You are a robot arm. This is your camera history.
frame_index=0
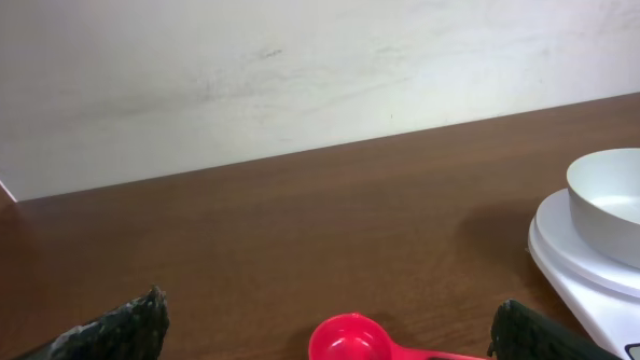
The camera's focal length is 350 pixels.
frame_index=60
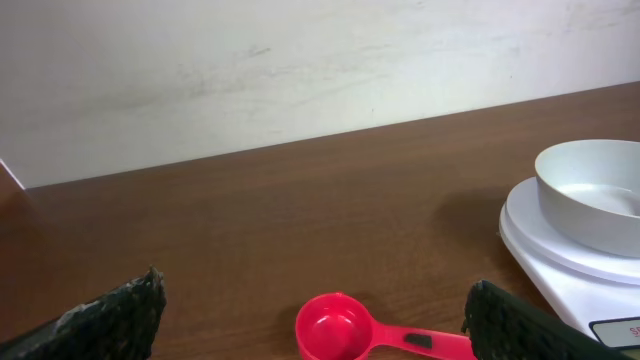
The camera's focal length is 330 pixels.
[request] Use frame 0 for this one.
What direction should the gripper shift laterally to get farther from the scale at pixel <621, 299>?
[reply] Left
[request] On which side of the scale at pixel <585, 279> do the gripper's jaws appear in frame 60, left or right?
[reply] Left
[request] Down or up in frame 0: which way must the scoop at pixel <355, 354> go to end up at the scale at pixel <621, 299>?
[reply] Up
